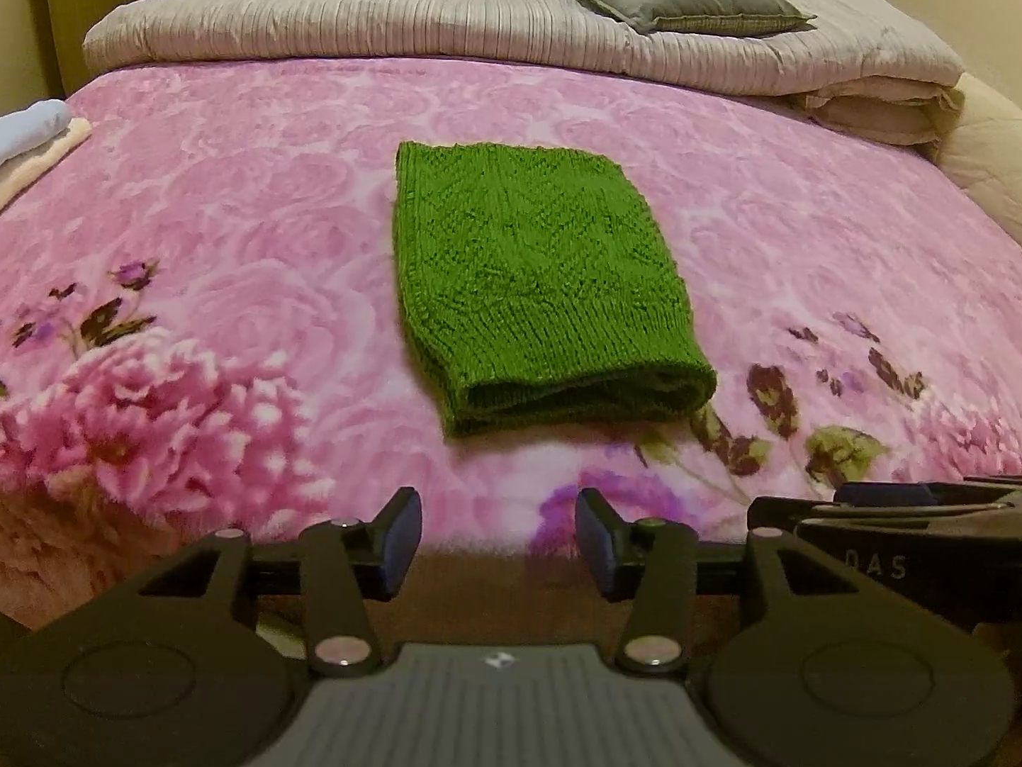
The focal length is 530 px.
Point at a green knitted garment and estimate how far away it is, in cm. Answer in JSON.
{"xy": [538, 281], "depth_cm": 30.3}
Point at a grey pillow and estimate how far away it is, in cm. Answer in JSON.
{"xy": [694, 1], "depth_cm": 79.2}
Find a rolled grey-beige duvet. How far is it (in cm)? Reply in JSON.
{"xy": [439, 19], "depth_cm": 76.0}
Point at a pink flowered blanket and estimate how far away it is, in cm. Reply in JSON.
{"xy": [226, 217], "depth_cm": 42.4}
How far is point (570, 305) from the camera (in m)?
0.30
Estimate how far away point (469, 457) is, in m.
0.28
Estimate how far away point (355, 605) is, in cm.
7.1
